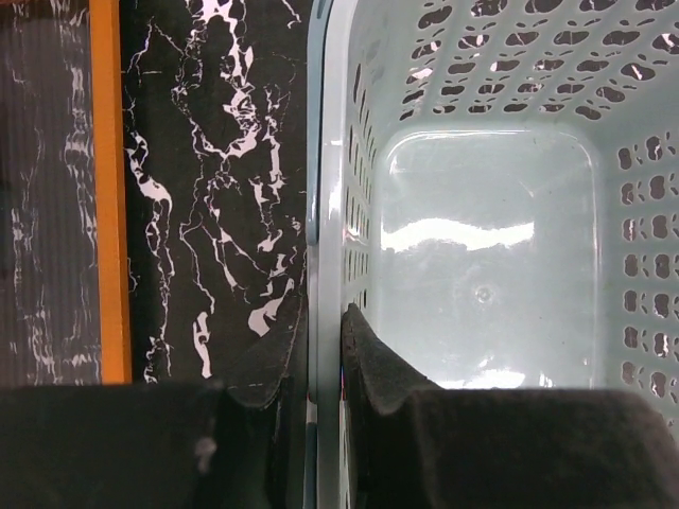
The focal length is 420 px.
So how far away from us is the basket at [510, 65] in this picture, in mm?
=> 209
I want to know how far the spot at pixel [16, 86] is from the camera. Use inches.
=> 13.6
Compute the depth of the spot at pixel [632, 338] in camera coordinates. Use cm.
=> 25.1
